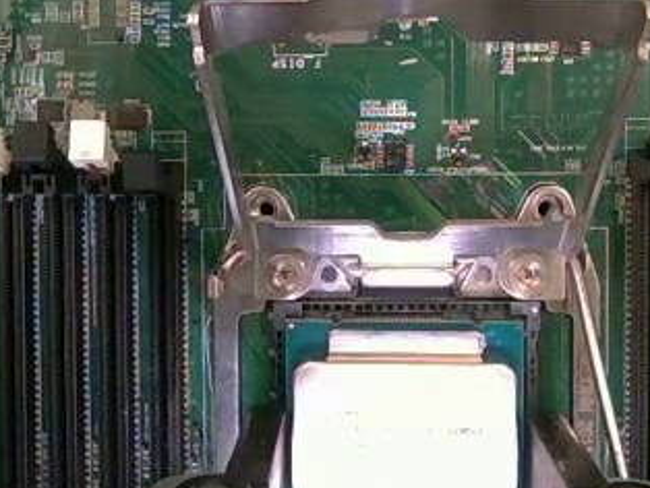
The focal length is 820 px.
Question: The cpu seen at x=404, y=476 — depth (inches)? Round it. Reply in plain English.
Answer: The camera sees the cpu seen at x=404, y=476 at a depth of 6 in.

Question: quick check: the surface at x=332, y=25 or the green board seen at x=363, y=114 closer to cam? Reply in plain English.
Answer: Between the surface at x=332, y=25 and the green board seen at x=363, y=114, the lens is nearest to the surface at x=332, y=25.

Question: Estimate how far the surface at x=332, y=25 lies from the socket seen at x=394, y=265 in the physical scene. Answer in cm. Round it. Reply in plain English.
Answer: The 3D distance between the socket seen at x=394, y=265 and the surface at x=332, y=25 comes to 6 cm.

